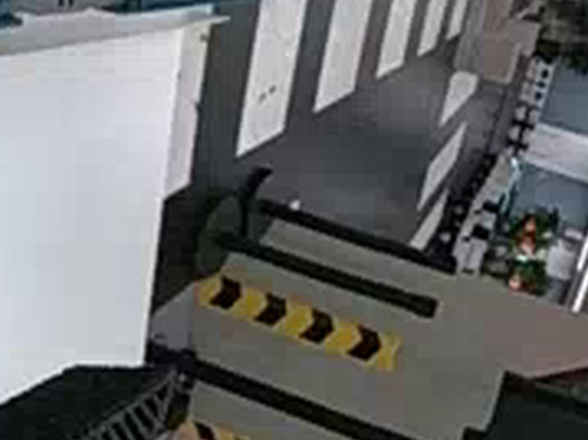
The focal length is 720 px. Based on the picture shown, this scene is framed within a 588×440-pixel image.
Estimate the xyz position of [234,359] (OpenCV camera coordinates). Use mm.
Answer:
(-211, 540, 2935)

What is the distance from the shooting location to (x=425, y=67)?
211.04 inches

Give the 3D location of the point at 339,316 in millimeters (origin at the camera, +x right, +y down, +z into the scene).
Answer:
(187, 370, 2796)

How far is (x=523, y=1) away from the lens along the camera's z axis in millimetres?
8857

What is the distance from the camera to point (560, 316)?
3056 millimetres

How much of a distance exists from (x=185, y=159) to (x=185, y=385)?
0.98 m

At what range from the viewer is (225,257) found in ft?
9.58

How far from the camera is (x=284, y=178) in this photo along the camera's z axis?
11.081ft

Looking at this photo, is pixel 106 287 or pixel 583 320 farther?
pixel 583 320

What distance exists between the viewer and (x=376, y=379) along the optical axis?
8.963 ft

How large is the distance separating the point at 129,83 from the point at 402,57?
416.1 cm

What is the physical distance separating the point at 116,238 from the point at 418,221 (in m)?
7.13

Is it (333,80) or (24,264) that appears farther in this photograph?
(333,80)

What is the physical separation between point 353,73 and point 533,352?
175.2cm

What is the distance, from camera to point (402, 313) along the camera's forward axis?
9.580 ft

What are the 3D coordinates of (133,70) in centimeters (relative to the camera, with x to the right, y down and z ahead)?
(-13.2, -12.7, 63.2)

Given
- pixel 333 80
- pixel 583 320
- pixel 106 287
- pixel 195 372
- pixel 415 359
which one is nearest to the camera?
pixel 106 287

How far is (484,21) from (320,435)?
493.7 centimetres

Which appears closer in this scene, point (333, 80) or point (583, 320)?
point (583, 320)

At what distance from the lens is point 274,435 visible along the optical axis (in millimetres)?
2960

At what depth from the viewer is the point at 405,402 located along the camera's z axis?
8.867 ft

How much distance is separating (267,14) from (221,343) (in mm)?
1277

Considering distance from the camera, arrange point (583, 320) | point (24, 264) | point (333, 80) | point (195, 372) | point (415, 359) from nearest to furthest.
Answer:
point (24, 264) → point (195, 372) → point (415, 359) → point (583, 320) → point (333, 80)
